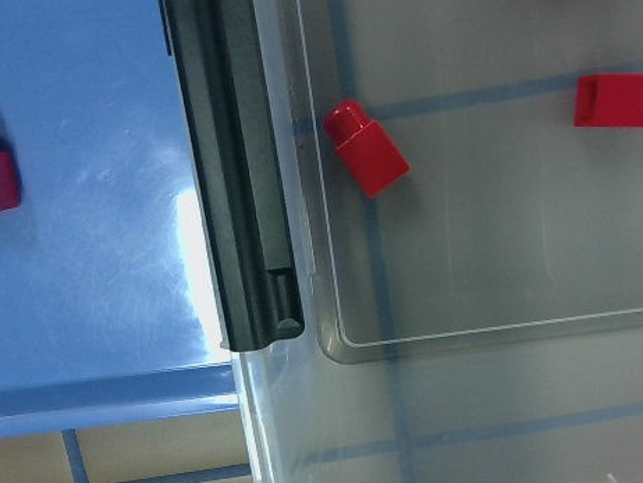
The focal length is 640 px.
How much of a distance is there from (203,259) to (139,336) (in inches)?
2.84

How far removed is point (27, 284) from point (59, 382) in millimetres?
73

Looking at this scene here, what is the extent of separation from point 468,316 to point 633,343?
116 mm

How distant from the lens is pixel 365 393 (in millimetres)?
439

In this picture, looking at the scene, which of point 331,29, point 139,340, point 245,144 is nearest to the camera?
point 245,144

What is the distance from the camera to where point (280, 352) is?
29.8 centimetres

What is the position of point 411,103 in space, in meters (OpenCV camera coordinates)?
(0.058, -0.089, 0.421)

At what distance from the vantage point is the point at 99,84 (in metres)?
0.424

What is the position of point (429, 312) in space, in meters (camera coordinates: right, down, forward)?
(0.075, 0.050, 0.447)

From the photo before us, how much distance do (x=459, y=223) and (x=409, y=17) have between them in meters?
0.136

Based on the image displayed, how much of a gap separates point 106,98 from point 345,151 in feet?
0.533

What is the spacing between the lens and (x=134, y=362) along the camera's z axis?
17.92 inches

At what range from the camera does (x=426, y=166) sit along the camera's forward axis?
42.8 centimetres

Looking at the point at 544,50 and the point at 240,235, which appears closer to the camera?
the point at 240,235

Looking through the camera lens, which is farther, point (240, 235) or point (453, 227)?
point (453, 227)

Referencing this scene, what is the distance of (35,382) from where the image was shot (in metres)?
0.458

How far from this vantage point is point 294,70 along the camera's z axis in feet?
1.369

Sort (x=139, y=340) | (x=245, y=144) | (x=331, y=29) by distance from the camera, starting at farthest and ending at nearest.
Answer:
(x=139, y=340) → (x=331, y=29) → (x=245, y=144)

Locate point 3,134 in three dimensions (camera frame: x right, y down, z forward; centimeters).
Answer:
(-20.9, -7.0, 43.0)

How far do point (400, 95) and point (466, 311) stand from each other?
154mm

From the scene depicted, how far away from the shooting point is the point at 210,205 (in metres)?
0.266

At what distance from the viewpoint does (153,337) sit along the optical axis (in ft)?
1.482

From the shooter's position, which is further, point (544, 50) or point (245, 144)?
point (544, 50)
